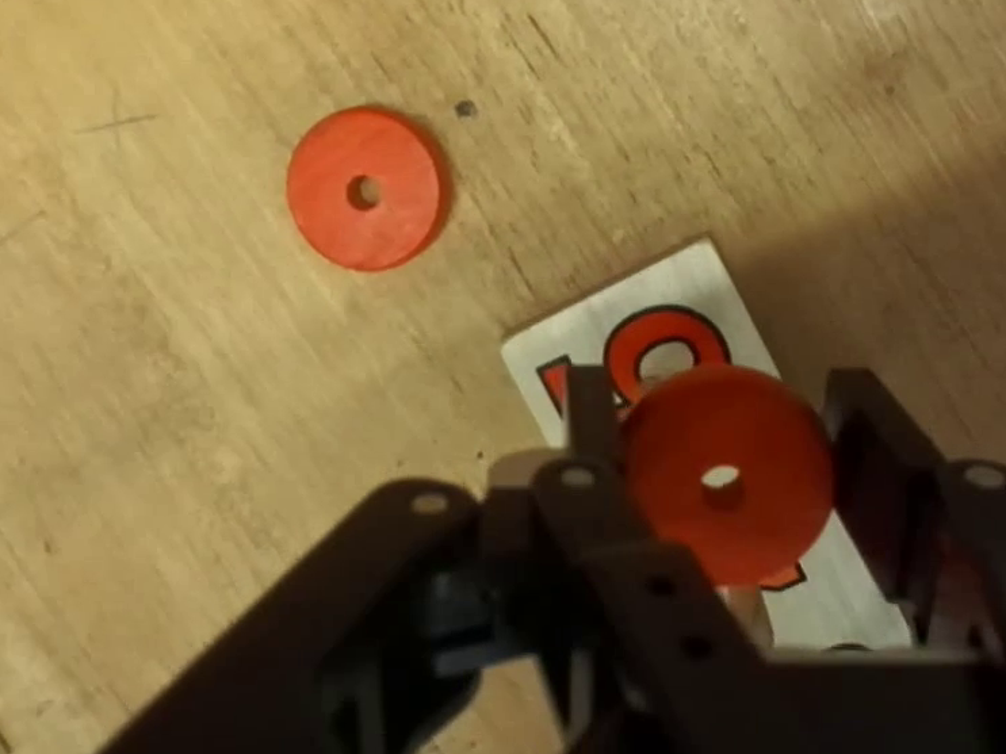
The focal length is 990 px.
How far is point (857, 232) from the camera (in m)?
0.22
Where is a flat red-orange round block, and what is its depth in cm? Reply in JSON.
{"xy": [764, 452], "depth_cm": 15.7}
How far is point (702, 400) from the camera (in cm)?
16.0
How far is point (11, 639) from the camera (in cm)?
26.5
